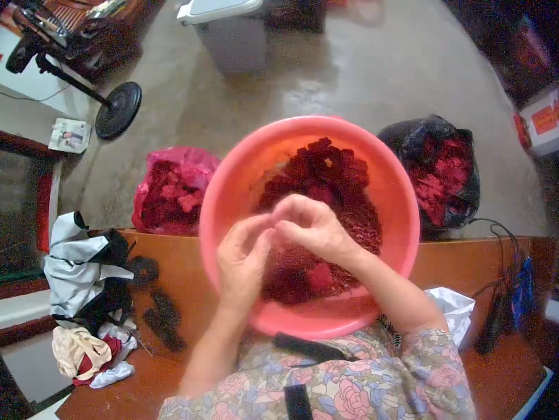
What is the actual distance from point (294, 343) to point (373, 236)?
0.796ft

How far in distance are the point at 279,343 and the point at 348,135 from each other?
0.351 m

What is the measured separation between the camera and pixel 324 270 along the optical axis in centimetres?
39.9

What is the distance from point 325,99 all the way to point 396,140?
0.354 m

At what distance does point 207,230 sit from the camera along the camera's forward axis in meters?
0.299

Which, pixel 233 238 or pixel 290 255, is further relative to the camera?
pixel 290 255

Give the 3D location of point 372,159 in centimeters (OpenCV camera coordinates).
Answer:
(16.6, -9.0, 35.2)

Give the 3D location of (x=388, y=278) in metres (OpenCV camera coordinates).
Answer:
(0.149, 0.090, 0.254)

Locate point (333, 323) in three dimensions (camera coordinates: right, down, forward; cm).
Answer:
(9.8, 19.6, 33.2)

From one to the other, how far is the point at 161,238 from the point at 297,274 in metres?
0.428

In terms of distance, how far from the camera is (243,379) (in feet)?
0.705

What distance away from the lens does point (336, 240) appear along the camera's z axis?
263 mm

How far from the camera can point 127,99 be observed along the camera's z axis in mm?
879

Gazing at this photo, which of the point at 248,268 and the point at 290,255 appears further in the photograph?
the point at 290,255

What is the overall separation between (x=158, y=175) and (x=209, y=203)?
43.5cm

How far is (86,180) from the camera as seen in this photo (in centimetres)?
91.6

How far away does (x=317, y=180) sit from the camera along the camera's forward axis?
400 millimetres

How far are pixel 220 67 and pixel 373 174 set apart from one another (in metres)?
0.932

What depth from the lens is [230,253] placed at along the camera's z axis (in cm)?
24.9

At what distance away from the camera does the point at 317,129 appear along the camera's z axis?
0.328 m
